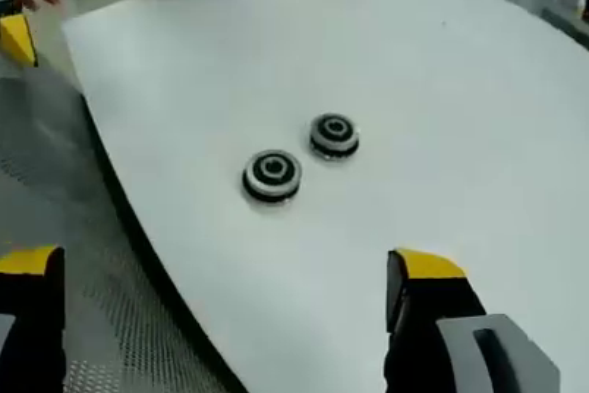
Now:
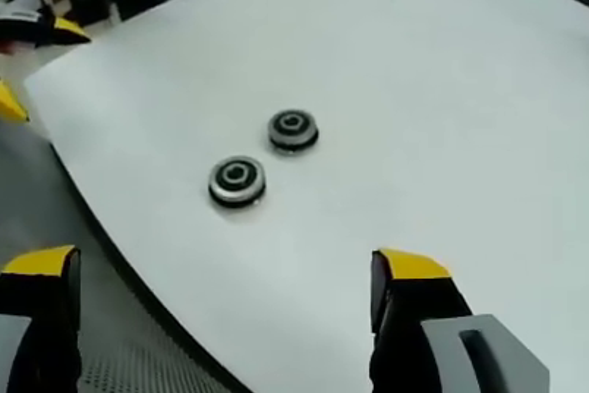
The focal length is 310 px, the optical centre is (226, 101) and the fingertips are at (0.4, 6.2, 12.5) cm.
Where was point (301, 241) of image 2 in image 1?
[325, 248]
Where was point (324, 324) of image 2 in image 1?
[339, 346]
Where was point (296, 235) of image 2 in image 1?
[322, 241]
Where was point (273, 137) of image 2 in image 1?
[314, 138]
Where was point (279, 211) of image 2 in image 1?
[309, 214]
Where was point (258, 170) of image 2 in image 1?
[296, 169]
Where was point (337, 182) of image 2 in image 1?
[369, 196]
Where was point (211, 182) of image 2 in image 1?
[247, 171]
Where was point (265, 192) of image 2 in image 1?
[298, 192]
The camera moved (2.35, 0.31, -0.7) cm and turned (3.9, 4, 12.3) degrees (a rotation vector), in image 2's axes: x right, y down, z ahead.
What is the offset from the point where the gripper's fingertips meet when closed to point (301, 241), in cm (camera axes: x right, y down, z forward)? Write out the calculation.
Match in image 1: (325, 248)
Lens distortion: too large to triangulate
Depth ≈ 18.6 cm
Right of the camera ≈ 4.9 cm
Down from the camera ≈ 9.2 cm
From the fingertips = (right, down, depth) - fingertips = (4.9, 9.2, 18.6) - (0.4, 6.2, 12.5) = (4.5, 3.0, 6.1) cm
Between the fingers? no
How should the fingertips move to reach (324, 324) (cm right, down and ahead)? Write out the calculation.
Match in image 1: (339, 346)
Lens distortion: too large to triangulate
Depth ≈ 13.6 cm
Right of the camera ≈ 5.6 cm
Down from the camera ≈ 12.7 cm
From the fingertips = (right, down, depth) - fingertips = (5.6, 12.7, 13.6) - (0.4, 6.2, 12.5) = (5.2, 6.5, 1.1) cm
Between the fingers? no
